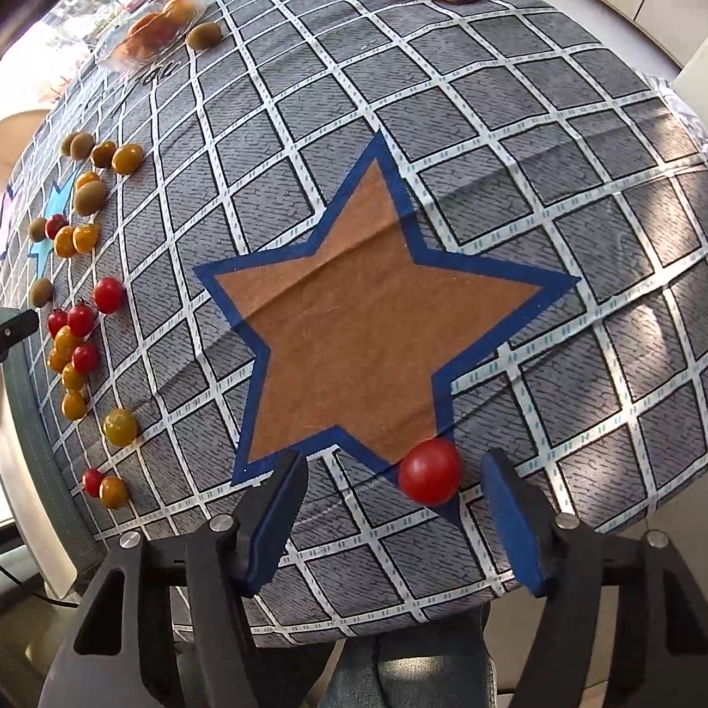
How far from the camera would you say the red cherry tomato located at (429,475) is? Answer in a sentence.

In this image, the depth of the red cherry tomato located at (429,475) is roughly 11.1 centimetres.

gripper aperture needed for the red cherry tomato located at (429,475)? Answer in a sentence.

The span of the red cherry tomato located at (429,475) from edge to edge is 2.4 centimetres.

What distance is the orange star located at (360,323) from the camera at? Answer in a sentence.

The estimated depth of the orange star located at (360,323) from the camera is 12.6 centimetres.

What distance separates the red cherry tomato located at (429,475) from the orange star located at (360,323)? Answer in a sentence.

Measured point to point, the red cherry tomato located at (429,475) and the orange star located at (360,323) are 6.1 centimetres apart.

